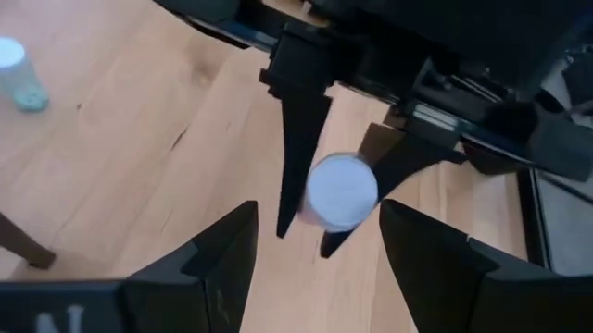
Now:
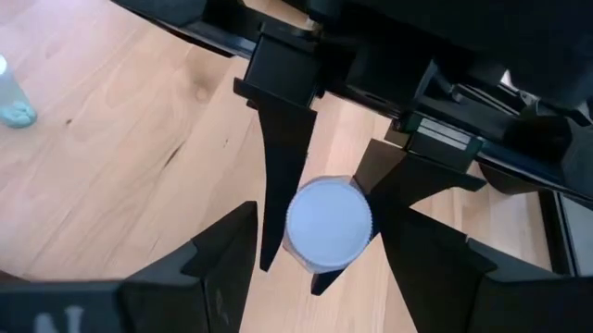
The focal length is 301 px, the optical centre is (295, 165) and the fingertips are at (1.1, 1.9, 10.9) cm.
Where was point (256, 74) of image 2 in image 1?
[278, 66]
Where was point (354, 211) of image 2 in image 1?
[362, 181]
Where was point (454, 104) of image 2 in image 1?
[444, 93]
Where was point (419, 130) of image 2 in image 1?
[414, 115]
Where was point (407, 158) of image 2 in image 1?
[405, 138]
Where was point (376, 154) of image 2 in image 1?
[377, 134]
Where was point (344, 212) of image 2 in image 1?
[354, 181]
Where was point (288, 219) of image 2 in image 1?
[307, 189]
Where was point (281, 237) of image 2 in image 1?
[296, 207]
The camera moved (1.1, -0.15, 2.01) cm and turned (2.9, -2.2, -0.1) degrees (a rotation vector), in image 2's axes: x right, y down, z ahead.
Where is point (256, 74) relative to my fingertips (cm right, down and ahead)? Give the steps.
In image 1: (278, 66)
Lens distortion: small
Corrected for the turn = (278, 66) rotated by (-2.9, 2.2, 0.1) degrees = (290, 83)
Disparity in x = 290 − 256 = 34 px
Pixels from centre = 290 − 295 = -5 px
Depth = (focal length × move right − pixels from centre × move ahead) ÷ disparity = (301 × 1.1 − (-5) × 2.01) ÷ 34 = (331.1 − (-10.05)) ÷ 34 = 341.15 ÷ 34 = 10.0 cm
Right of the camera = (x − centre x) × depth ÷ focal length = (256 − 295) × 10.0 ÷ 301 = -1.3 cm
Down from the camera = (y − centre y) × depth ÷ focal length = (74 − 165) × 10.0 ÷ 301 = -3.0 cm
Offset = (right, down, depth) − fingertips = (-1.3, -3.0, 10.0) − (1.1, 1.9, 10.9) = (-2.4, -4.9, -0.9) cm
If I closed now, would that point be between the fingertips? no
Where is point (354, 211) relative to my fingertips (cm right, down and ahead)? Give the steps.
In image 1: (362, 181)
Lens distortion: small
Corrected for the turn = (362, 181) rotated by (-2.9, 2.2, 0.1) degrees = (374, 197)
Disparity in x = 374 − 354 = 20 px
Pixels from centre = 374 − 295 = 79 px
Depth = (focal length × move right − pixels from centre × move ahead) ÷ disparity = (301 × 1.1 − 79 × 2.01) ÷ 20 = (331.1 − 158.79) ÷ 20 = 172.31 ÷ 20 = 8.6 cm
Right of the camera = (x − centre x) × depth ÷ focal length = (354 − 295) × 8.6 ÷ 301 = 1.7 cm
Down from the camera = (y − centre y) × depth ÷ focal length = (211 − 165) × 8.6 ÷ 301 = 1.3 cm
Offset = (right, down, depth) − fingertips = (1.7, 1.3, 8.6) − (1.1, 1.9, 10.9) = (0.6, -0.6, -2.3) cm
If I closed now, would that point be between the fingertips? maybe
